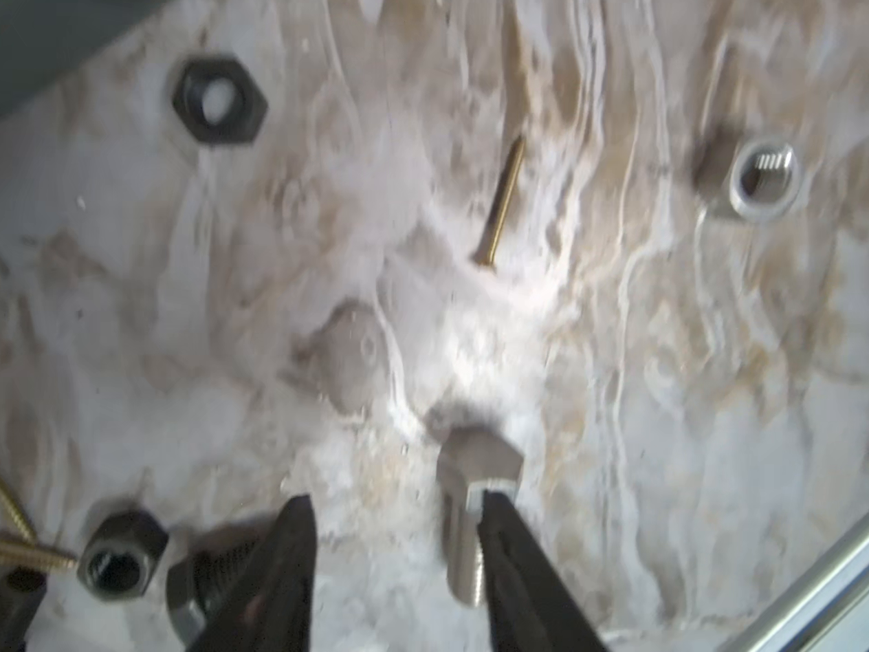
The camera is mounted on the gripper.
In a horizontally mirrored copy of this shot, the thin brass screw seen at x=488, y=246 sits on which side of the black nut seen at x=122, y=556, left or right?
Left
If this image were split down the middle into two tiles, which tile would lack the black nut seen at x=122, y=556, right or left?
Right
